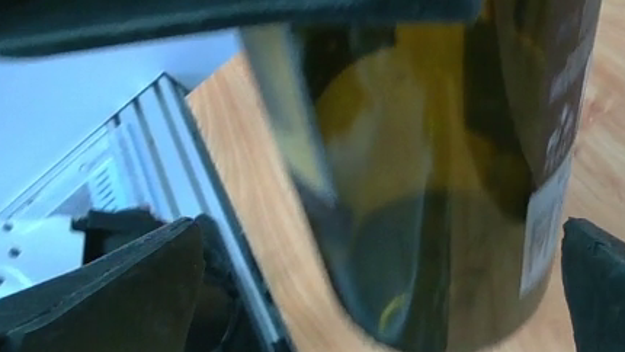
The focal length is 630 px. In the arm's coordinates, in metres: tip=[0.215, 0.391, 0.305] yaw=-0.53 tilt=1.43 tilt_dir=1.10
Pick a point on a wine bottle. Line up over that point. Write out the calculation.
Wine bottle: at (422, 112)
Going straight down, the gripper lands at: (380, 235)
Error right in the picture ~ 0.027 m
Error up in the picture ~ 0.004 m
Picture right, in the arm's axes = (cos(yaw), sin(yaw)) = (cos(-0.53), sin(-0.53)) = (0.863, -0.506)
Picture up, in the arm's axes = (-sin(yaw), cos(yaw)) = (0.506, 0.863)
Move = error right * picture right + error up * picture up = 0.027 * (0.863, -0.506) + 0.004 * (0.506, 0.863) = (0.025, -0.010) m
Goal = tip + move = (0.215, 0.391) + (0.025, -0.010) = (0.240, 0.381) m
Length of the move = sqrt(0.025**2 + (-0.010)**2) = 0.027 m
Lined up already (within 0.02 m)? 0.027 >= 0.02, so no
